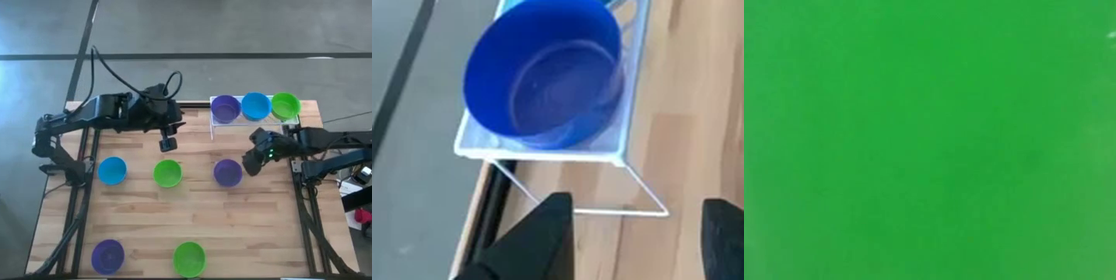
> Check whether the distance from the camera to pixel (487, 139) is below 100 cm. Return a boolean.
True
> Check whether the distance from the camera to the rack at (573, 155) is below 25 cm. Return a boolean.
False
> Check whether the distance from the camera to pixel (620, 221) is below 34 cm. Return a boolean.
False
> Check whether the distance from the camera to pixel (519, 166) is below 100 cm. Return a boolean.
True
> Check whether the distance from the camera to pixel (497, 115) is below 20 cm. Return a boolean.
False
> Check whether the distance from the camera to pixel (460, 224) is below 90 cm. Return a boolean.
False
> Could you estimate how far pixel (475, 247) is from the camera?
About 54.7 cm.
